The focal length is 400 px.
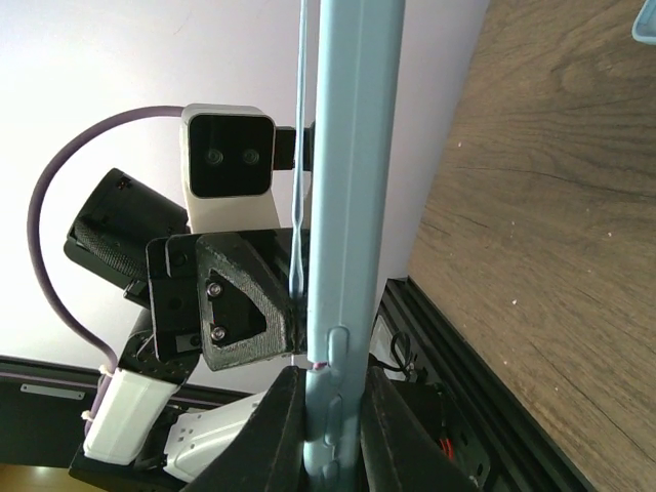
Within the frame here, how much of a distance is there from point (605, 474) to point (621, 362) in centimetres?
7.0

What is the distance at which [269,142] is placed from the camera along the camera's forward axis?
203mm

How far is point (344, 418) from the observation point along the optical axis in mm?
73

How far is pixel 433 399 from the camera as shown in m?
0.42

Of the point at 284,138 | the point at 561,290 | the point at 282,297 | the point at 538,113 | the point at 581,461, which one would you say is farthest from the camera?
the point at 538,113

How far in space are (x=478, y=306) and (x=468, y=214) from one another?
11.9cm

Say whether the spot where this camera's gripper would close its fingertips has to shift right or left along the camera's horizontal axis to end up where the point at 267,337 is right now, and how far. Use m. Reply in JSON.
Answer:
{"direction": "left", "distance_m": 0.023}

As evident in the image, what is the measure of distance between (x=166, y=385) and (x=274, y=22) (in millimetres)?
515

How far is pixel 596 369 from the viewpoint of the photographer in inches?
10.57

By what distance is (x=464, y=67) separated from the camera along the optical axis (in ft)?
2.08

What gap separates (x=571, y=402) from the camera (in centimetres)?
28.3

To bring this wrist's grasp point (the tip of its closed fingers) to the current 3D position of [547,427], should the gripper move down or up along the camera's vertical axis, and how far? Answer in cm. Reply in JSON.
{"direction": "down", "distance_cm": 10.3}

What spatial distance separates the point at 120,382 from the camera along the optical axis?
0.33 meters

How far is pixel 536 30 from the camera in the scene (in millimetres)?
420

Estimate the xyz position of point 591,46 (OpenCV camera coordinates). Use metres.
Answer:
(0.225, -0.169, 0.335)

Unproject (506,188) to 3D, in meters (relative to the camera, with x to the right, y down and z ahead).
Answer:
(0.189, -0.060, 0.415)

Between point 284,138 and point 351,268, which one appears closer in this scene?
point 351,268

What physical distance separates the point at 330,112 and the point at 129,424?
1.264ft

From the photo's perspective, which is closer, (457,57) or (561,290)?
(561,290)

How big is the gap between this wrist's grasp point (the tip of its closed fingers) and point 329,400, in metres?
0.03

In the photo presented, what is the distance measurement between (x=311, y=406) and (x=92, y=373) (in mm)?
807

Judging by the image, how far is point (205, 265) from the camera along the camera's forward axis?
7.02 inches

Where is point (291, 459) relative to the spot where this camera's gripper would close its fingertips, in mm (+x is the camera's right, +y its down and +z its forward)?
(-7, -2, -34)

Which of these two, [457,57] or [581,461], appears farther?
[457,57]

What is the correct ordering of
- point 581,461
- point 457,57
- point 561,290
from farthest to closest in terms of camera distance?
point 457,57, point 561,290, point 581,461

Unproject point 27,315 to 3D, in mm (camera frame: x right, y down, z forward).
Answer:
(-519, 120, 688)
